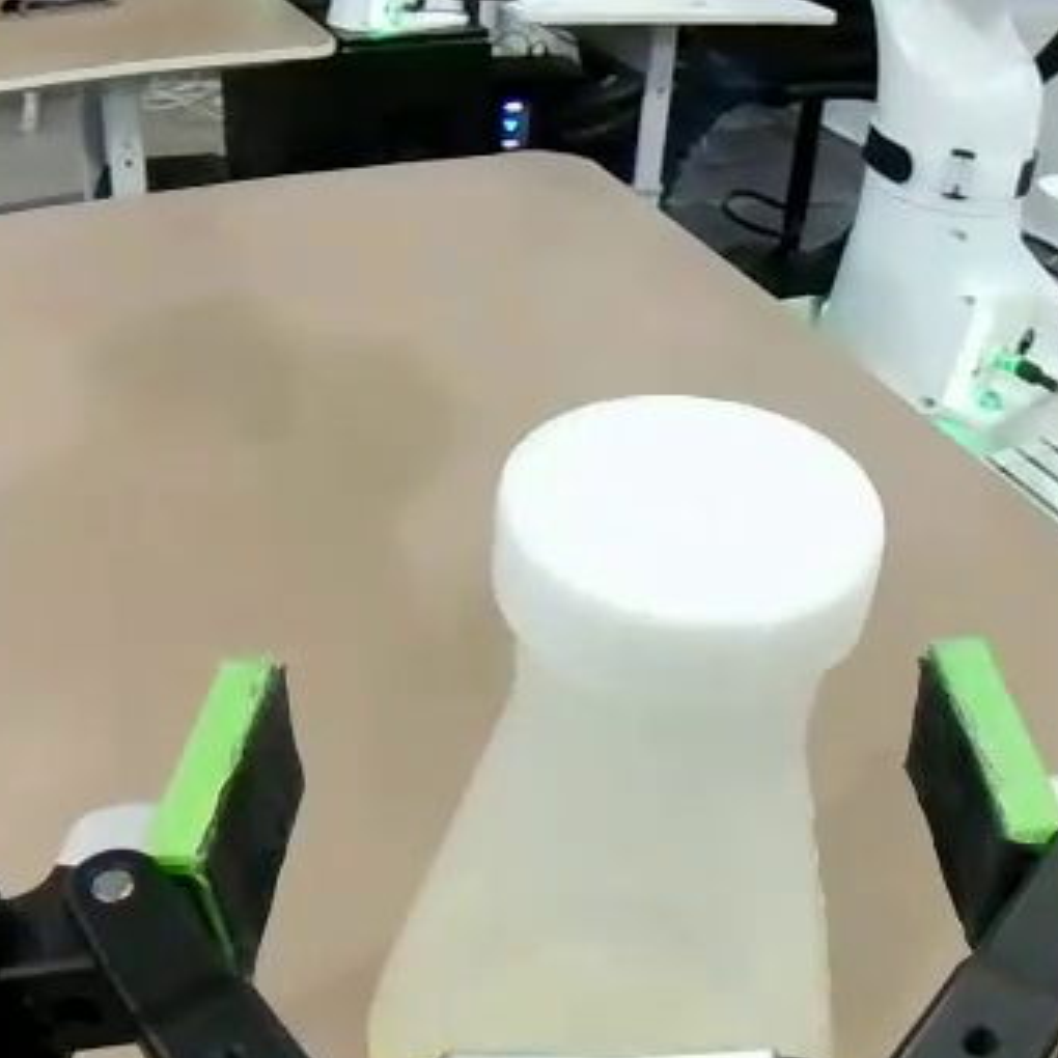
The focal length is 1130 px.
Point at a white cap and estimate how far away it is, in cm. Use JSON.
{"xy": [686, 539], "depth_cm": 13.7}
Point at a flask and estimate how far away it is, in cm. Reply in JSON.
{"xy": [617, 903], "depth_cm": 14.7}
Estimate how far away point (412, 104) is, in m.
2.21
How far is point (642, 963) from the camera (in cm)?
15.0
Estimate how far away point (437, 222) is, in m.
0.66
